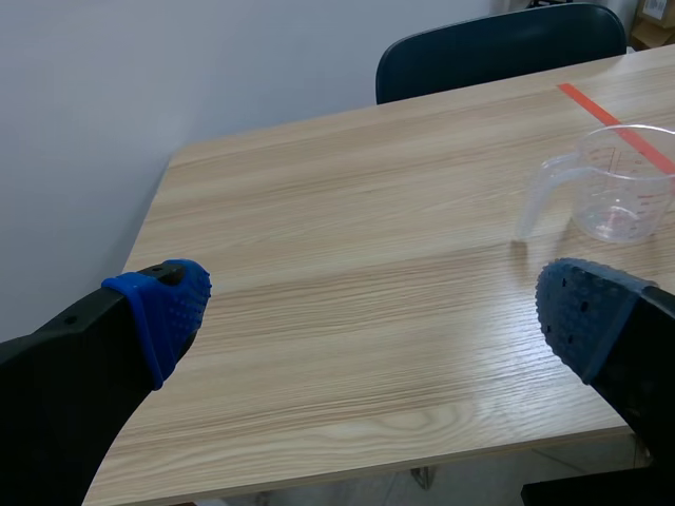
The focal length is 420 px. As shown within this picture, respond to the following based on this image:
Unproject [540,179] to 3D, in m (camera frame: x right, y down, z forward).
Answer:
(0.192, -0.078, 0.396)

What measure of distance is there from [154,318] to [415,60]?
2.454 feet

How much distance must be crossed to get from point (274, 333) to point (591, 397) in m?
0.267

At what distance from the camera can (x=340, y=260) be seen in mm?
454

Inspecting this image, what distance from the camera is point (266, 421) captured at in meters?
0.333

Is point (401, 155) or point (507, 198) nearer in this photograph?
point (507, 198)

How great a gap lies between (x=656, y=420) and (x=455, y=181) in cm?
47.2

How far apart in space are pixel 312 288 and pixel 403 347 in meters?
0.118

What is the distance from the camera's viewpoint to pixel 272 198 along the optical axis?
563 mm

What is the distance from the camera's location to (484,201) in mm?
484

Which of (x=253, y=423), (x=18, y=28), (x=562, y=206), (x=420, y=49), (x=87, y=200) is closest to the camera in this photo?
(x=253, y=423)

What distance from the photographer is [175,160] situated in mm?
694

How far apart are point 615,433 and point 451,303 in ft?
0.514

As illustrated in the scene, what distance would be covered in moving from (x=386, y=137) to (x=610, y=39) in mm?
446

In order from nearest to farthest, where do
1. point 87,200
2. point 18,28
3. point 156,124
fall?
1. point 18,28
2. point 87,200
3. point 156,124

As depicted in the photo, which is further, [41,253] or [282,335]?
[41,253]

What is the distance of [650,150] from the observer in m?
0.389

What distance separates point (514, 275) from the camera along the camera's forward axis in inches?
15.67

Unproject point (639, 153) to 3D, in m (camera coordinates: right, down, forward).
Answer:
(0.289, -0.104, 0.396)

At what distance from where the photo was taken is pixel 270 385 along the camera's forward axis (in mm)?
356

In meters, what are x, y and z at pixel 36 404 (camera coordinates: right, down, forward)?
(-0.048, 0.023, 0.065)

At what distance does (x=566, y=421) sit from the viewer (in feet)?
0.966

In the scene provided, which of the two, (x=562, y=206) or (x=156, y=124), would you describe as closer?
(x=562, y=206)
